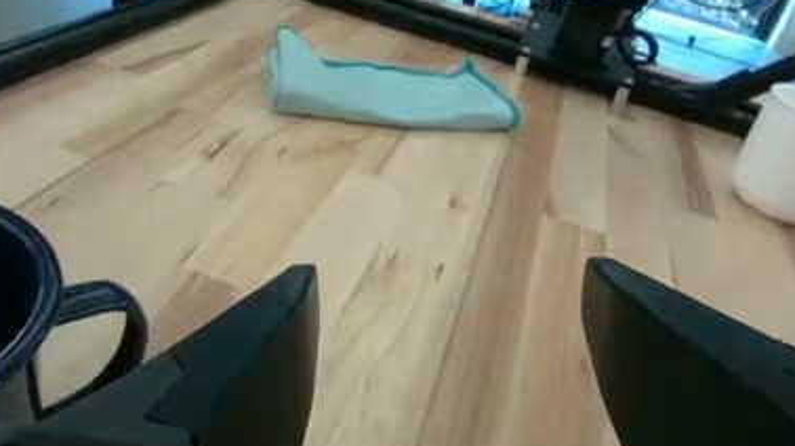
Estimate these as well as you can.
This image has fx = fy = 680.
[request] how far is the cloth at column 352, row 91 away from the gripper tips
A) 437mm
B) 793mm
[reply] A) 437mm
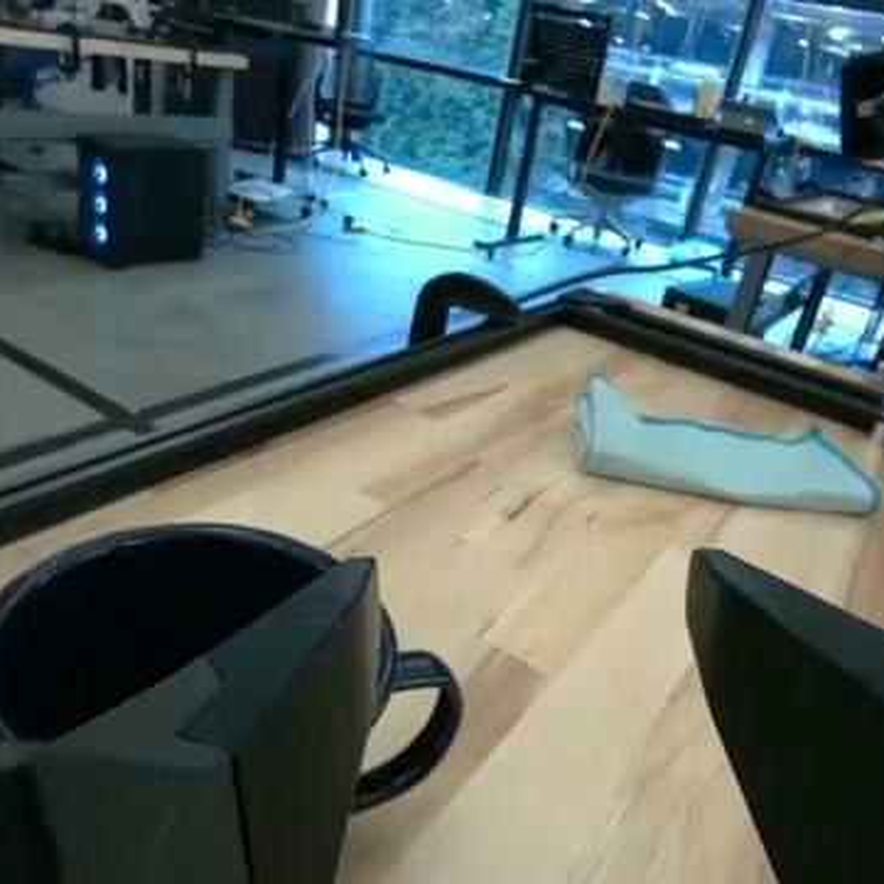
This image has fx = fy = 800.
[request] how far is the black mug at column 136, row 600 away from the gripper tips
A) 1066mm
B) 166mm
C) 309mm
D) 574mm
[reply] B) 166mm
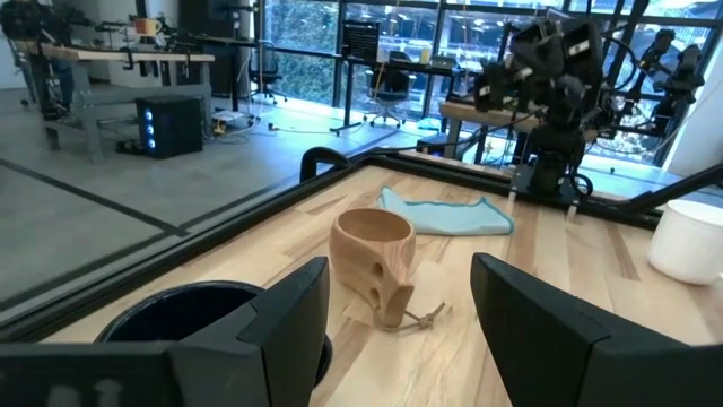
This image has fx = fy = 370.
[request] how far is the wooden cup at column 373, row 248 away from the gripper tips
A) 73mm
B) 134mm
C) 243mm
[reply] C) 243mm
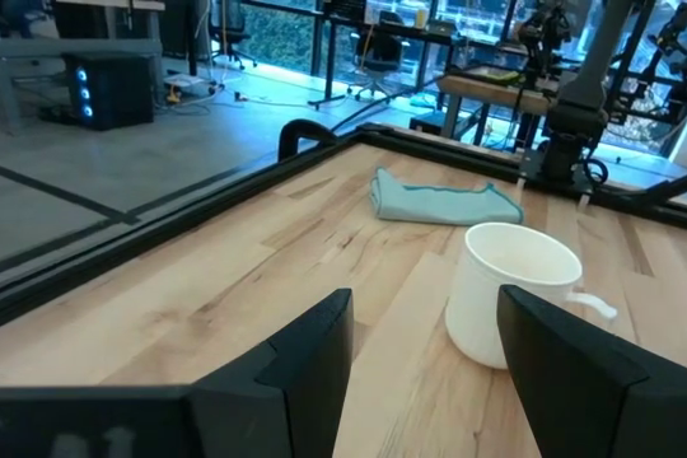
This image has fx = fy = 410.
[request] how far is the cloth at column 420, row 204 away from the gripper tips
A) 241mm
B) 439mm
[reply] B) 439mm
